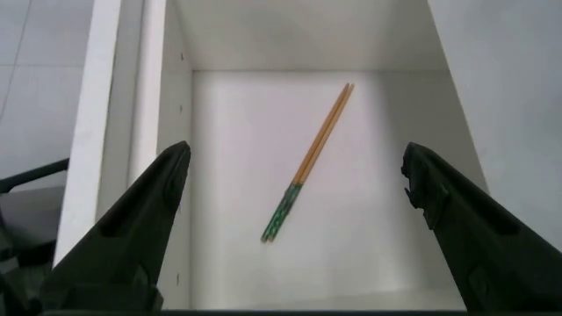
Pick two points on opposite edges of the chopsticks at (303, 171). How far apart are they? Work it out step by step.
Actual span ≈ 23.6 cm
Edge pixels: (265, 242), (350, 84)
Span in the image = √((350 − 265)² + (242 − 84)²) = 179 px
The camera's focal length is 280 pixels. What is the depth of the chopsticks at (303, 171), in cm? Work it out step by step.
Depth = focal length × actual span ÷ span in the image = 280 × 23.6 ÷ 179 = 36.9 cm
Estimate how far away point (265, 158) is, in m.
0.349
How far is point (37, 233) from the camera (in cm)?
42.0
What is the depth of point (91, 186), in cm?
14.9
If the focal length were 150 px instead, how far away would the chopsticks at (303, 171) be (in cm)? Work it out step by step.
Depth = focal length × actual span ÷ span in the image = 150 × 23.6 ÷ 179 = 19.8 cm
